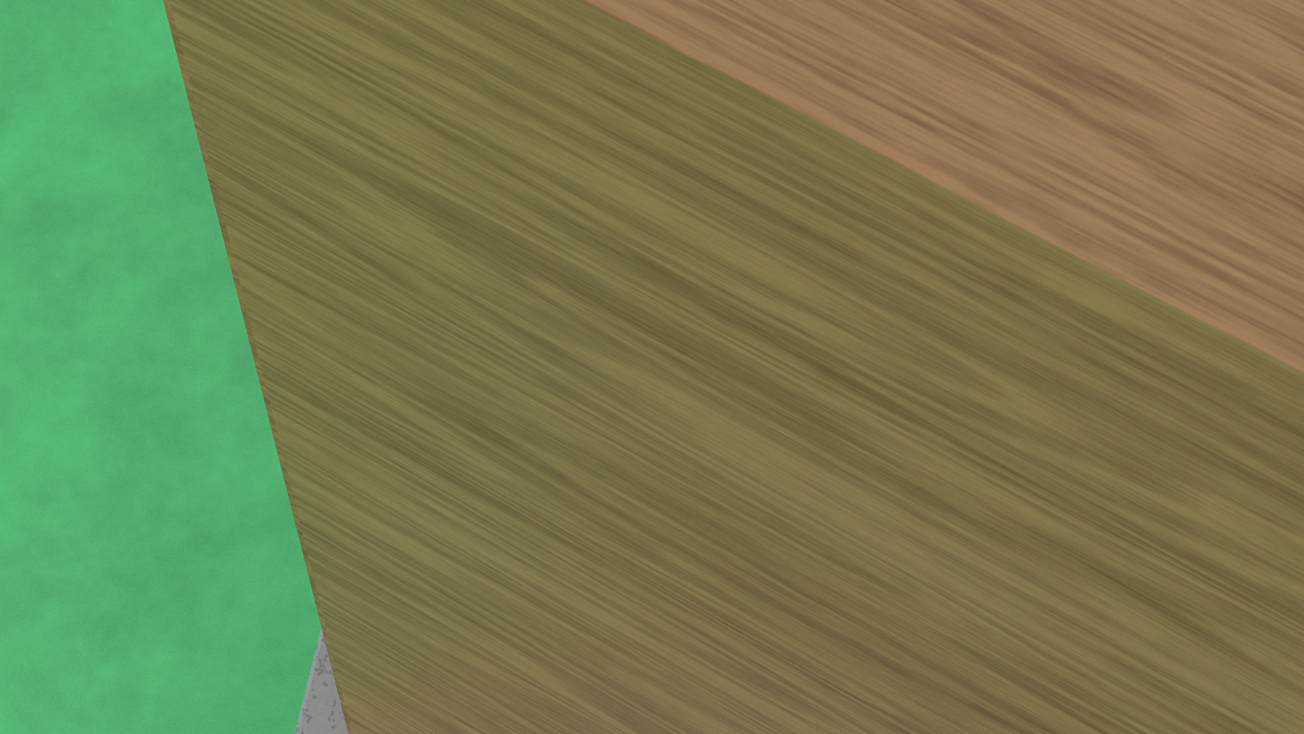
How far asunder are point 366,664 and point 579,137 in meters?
0.431

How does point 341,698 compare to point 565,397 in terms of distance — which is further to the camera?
point 341,698

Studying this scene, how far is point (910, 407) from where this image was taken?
64.6 cm

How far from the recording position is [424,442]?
0.827 meters

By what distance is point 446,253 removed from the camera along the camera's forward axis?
2.352ft

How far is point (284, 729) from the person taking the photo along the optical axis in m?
1.841

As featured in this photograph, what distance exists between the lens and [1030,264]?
57.1 centimetres

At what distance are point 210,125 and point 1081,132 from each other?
0.814 feet

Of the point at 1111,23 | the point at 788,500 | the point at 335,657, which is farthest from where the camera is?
the point at 335,657

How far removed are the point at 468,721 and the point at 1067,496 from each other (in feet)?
1.358

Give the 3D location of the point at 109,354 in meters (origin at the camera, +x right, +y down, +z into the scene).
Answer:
(-0.348, -0.008, 1.958)

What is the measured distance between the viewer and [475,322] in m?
0.740

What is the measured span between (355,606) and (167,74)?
3.709 ft

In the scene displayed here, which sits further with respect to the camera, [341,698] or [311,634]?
[311,634]

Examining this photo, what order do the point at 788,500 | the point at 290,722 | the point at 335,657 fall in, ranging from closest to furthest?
the point at 788,500 → the point at 335,657 → the point at 290,722

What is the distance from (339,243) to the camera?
748 millimetres

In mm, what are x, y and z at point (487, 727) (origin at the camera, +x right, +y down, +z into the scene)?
(-54, 119, 1008)

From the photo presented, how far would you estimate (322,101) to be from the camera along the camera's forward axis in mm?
687

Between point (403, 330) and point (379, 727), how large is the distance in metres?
0.343

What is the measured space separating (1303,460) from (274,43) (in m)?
0.248

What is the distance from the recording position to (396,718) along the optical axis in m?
1.061

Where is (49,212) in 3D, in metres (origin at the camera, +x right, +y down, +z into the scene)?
(-0.396, -0.101, 2.006)
